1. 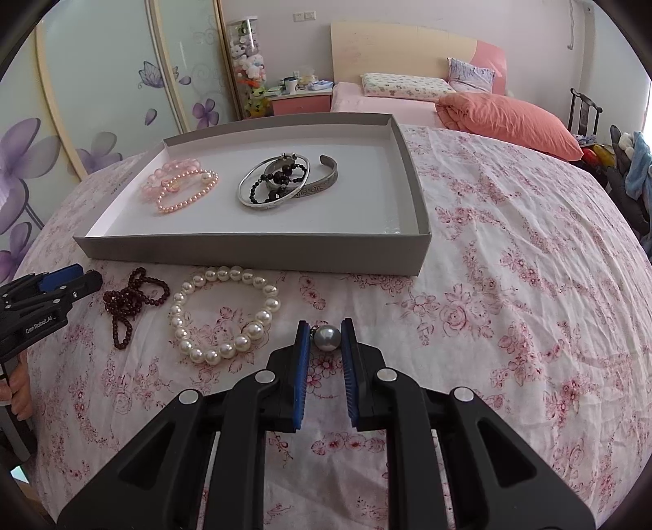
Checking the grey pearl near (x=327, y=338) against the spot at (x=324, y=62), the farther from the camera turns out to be the spot at (x=324, y=62).
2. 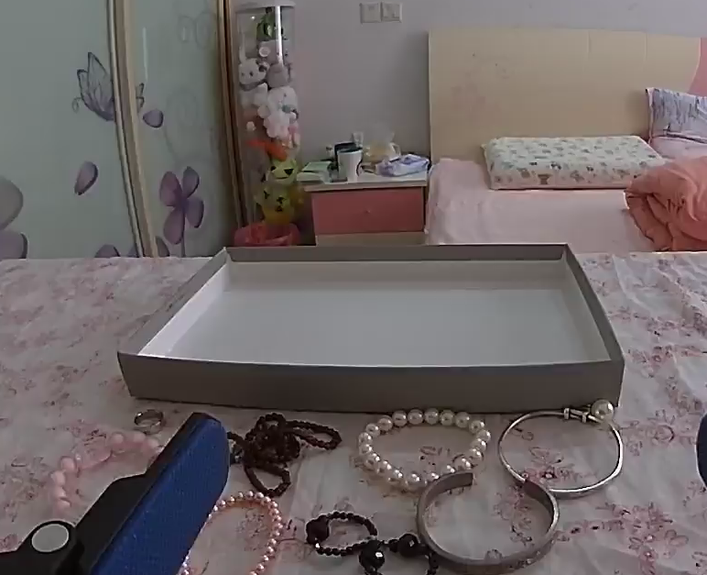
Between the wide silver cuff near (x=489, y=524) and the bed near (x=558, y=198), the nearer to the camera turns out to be the wide silver cuff.
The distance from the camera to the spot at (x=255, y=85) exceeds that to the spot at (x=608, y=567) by 194.9 cm.
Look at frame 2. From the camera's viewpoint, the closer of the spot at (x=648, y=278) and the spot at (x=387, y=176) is the spot at (x=648, y=278).
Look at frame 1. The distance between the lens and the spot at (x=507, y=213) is 17.8 cm.
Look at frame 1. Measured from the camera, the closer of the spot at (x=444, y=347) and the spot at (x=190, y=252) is the spot at (x=444, y=347).
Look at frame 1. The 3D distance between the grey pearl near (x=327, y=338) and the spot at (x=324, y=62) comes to 217.1 cm.
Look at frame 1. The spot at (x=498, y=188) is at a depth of 19.9 cm.
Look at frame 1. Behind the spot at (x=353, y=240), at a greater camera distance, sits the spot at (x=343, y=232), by 4.7 cm.
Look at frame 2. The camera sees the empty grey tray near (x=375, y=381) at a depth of 32.4 cm.
